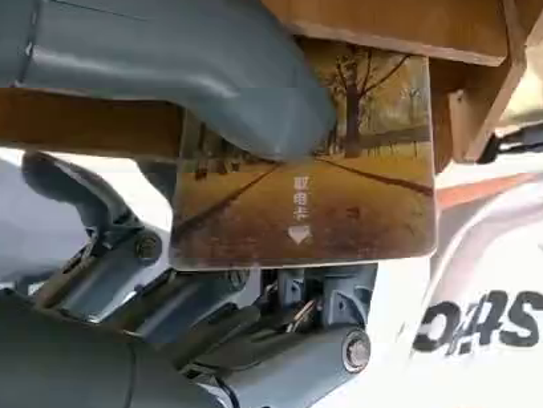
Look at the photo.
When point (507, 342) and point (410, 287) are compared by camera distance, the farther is point (507, 342).
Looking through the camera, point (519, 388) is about 77cm away.
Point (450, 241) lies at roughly 68cm from the camera.
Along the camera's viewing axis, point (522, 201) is 71cm out.
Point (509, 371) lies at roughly 75cm from the camera.
